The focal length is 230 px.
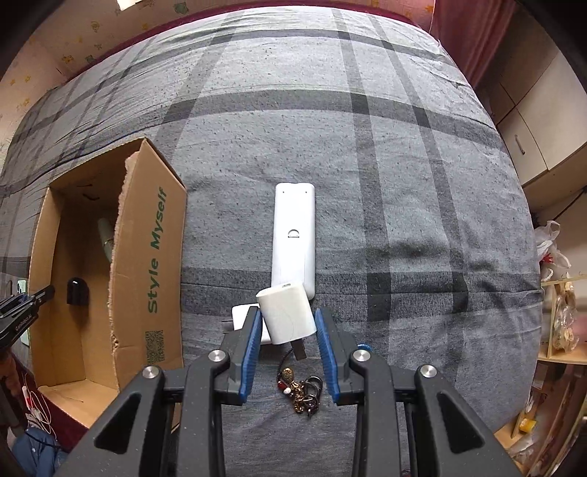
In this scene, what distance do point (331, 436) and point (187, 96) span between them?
0.57 m

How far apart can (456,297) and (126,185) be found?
36.8 centimetres

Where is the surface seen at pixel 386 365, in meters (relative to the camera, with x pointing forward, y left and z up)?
(0.072, -0.036, -0.041)

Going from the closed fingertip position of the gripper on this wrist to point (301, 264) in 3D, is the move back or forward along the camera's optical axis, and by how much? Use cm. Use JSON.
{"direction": "forward", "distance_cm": 10.2}

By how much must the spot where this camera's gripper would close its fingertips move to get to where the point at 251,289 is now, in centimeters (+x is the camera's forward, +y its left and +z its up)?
(11.1, 4.3, -0.1)

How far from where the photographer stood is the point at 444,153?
10.65 inches

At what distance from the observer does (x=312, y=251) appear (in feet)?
0.78

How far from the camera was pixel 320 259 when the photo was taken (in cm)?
24.5

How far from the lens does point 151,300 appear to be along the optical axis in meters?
0.18

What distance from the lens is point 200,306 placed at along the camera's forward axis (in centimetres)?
23.4

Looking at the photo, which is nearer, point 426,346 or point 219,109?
point 426,346

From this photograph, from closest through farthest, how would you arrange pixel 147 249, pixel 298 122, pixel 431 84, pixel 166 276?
pixel 147 249 < pixel 166 276 < pixel 298 122 < pixel 431 84

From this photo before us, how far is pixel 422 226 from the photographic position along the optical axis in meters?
0.24

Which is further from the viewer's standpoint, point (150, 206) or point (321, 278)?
point (321, 278)

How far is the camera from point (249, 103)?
0.30 meters

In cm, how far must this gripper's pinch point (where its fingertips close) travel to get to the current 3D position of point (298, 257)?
10.9

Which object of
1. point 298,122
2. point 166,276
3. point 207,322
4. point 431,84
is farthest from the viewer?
point 431,84

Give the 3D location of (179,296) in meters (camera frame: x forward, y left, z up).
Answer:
(0.236, 0.126, -0.048)

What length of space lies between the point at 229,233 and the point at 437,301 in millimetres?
258

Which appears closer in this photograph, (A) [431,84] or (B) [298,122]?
(B) [298,122]

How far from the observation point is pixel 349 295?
0.769ft

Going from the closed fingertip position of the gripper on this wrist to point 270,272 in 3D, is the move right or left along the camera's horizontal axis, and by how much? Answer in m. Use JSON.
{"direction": "left", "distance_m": 0.021}

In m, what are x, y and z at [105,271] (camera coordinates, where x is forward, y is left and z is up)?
(0.247, 0.267, -0.024)

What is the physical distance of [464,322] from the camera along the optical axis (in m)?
0.21

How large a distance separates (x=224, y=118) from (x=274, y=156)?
11.5 cm

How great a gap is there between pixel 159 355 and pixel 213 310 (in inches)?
3.14

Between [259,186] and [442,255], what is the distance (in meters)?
0.24
